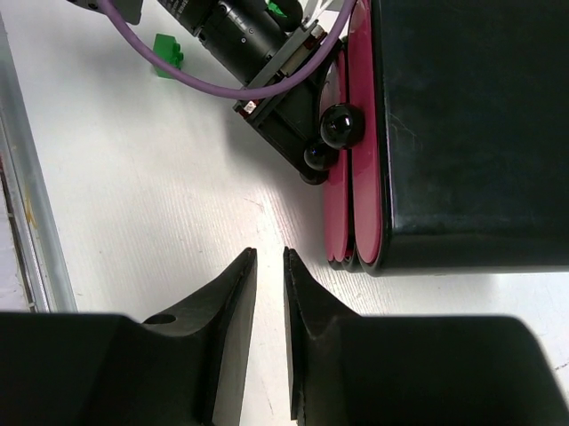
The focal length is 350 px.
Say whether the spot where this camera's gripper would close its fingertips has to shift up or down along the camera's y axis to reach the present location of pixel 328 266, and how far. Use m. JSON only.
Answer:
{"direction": "down", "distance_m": 0.035}

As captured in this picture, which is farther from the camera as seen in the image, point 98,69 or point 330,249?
point 98,69

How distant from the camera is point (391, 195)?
0.19 meters

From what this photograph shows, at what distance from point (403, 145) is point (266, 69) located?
133 millimetres

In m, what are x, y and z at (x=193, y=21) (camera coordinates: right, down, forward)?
(-0.071, -0.153, 0.269)

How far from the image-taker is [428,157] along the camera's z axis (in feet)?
0.64

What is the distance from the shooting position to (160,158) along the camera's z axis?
1.216 ft

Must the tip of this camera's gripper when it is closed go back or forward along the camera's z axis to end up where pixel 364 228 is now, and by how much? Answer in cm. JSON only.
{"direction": "forward", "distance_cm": 7.2}

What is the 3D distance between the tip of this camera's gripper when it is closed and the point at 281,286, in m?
0.22

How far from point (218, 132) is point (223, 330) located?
335 mm

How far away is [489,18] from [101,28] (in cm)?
38.2

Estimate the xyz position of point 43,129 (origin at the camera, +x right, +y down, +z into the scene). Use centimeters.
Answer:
(-25.7, -9.5, 36.6)

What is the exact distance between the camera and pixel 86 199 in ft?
1.18

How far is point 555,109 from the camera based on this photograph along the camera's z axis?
8.09 inches

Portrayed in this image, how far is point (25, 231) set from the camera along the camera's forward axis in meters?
0.35

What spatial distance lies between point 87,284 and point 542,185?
39.0 cm

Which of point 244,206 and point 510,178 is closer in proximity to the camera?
point 510,178

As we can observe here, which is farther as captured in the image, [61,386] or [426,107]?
[426,107]

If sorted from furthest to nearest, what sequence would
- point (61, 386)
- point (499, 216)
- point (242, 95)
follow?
point (242, 95), point (499, 216), point (61, 386)

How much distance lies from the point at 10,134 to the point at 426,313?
483mm

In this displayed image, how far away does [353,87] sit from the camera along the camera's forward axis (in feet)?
0.78

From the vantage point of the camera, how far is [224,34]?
0.884 feet

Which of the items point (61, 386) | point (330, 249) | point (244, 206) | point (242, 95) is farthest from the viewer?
point (244, 206)

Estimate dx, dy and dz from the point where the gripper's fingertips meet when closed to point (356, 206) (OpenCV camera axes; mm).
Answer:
(54, -25, 85)

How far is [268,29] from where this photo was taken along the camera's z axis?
0.27 meters

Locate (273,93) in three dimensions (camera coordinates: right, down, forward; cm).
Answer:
(-0.9, -9.5, 26.4)

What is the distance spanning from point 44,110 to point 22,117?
25 millimetres
